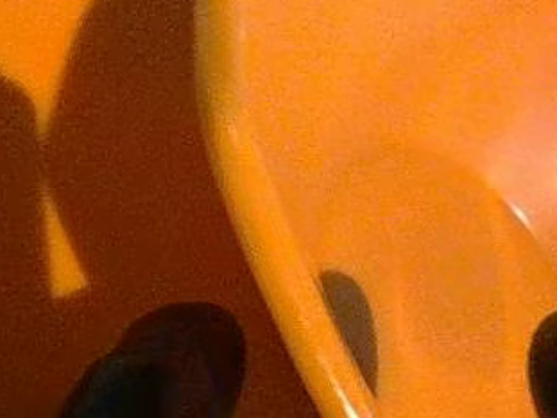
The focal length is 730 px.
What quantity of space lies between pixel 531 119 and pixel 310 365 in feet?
0.47

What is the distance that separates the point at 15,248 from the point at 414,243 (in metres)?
0.09

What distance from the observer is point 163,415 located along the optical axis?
70 millimetres

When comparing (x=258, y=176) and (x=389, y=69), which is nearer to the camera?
(x=258, y=176)

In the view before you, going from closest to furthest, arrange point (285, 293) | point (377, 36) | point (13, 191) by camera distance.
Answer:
point (285, 293) < point (13, 191) < point (377, 36)

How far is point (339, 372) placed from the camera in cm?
7.3

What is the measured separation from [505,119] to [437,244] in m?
0.04

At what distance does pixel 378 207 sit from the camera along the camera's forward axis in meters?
0.17

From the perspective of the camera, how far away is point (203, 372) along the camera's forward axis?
0.274 feet

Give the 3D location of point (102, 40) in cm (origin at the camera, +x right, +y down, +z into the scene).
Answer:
(-3.0, -2.9, 13.1)

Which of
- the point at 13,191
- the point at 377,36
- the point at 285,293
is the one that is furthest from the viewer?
the point at 377,36

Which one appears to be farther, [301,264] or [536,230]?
[536,230]

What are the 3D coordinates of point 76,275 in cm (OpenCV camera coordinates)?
(-3.1, 1.0, 11.3)

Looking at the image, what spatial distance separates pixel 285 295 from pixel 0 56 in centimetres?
7.2

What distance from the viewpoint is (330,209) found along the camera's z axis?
0.15 meters

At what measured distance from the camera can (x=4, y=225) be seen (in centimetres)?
11.0

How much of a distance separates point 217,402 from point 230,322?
0.01 m

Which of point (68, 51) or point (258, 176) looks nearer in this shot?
point (258, 176)

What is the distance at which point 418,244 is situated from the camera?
0.17 metres

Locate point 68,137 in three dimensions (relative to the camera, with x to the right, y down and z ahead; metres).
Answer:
(-0.034, -0.011, 0.121)

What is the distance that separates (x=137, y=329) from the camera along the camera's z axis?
0.292 ft

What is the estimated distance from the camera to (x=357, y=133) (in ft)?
0.55

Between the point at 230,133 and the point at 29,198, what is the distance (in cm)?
4.8
